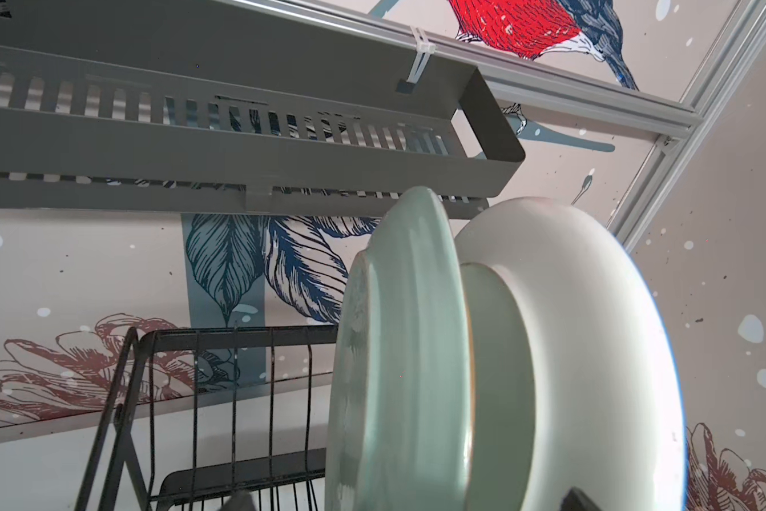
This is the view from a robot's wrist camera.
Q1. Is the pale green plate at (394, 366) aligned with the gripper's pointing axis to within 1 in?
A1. Yes

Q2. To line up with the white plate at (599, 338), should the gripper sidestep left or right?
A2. Right

